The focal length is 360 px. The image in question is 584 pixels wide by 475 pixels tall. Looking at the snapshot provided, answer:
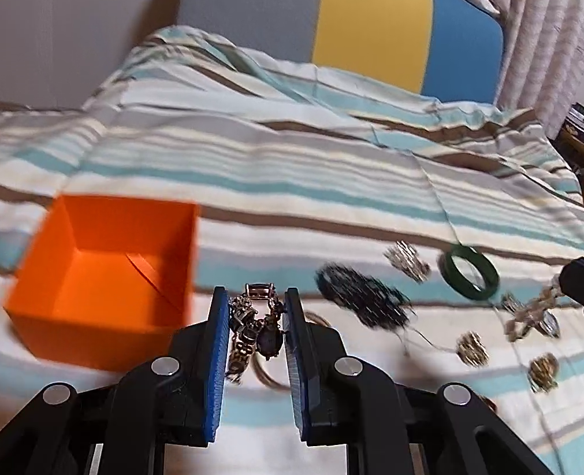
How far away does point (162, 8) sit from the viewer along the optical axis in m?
0.978

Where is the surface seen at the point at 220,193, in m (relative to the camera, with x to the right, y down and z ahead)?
(-0.068, -0.041, 0.332)

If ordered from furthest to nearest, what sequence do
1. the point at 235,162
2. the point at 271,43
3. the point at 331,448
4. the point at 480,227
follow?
1. the point at 271,43
2. the point at 480,227
3. the point at 235,162
4. the point at 331,448

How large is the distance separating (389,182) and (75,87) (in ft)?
4.151

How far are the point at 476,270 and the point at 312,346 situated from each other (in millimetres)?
333

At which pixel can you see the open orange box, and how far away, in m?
(105, 276), 0.229 m

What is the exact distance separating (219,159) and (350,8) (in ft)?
2.488

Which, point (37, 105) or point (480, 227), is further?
point (37, 105)

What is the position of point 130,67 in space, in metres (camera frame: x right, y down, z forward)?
(-0.305, -0.325, 0.576)

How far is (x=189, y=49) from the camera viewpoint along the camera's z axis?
674 mm

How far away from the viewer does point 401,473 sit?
51 mm

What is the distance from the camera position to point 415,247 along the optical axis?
0.352 meters

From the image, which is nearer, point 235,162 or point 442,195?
point 235,162

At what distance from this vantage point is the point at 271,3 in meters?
0.789

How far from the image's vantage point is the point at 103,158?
32.2cm

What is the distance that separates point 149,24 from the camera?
100.6 centimetres

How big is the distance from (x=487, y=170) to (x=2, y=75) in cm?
165.1

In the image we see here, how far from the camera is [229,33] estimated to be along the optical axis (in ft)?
2.643
